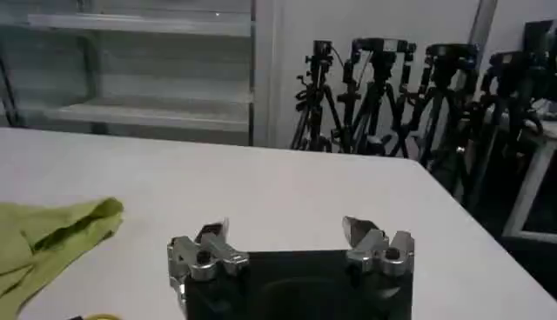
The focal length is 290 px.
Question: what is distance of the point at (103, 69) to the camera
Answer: 1.51 meters.

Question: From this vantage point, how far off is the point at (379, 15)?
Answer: 1.50 meters.

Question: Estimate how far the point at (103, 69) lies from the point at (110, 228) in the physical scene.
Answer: 1.47 meters.

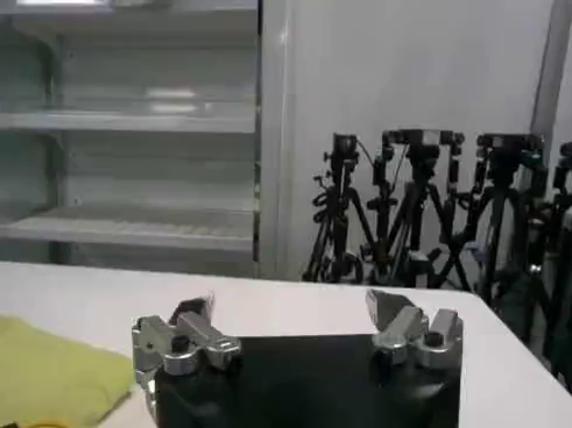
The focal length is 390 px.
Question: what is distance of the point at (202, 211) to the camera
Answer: 1.53 meters.

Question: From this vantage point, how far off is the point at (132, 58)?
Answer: 1.53 meters.

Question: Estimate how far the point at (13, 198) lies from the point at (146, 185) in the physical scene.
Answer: 0.47 meters.

